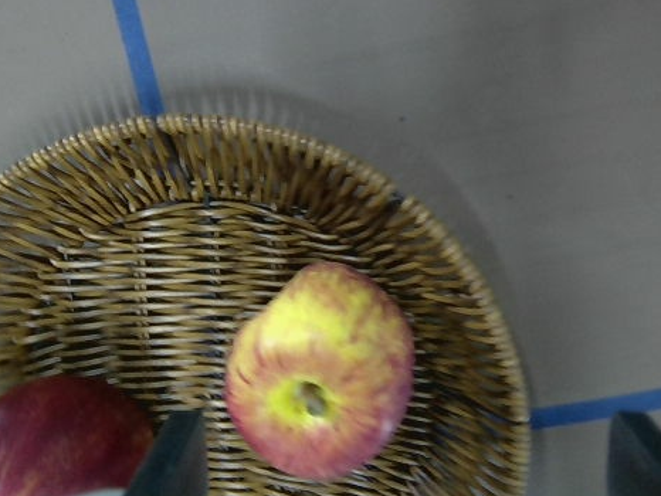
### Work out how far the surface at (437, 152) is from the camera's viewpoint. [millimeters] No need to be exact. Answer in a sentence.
The distance from the camera to the surface at (437, 152) is 271mm.

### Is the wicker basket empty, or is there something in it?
It isn't empty; there is fruit in it.

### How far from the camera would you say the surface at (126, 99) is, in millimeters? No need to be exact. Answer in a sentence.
The range from the camera to the surface at (126, 99) is 273mm.

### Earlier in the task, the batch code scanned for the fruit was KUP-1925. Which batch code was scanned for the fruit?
KUP-1925

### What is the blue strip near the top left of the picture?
A strip of blue tape

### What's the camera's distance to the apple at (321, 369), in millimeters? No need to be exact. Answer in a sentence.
The apple at (321, 369) appears at a camera distance of 217mm.

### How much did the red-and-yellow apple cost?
Can't tell from the photo

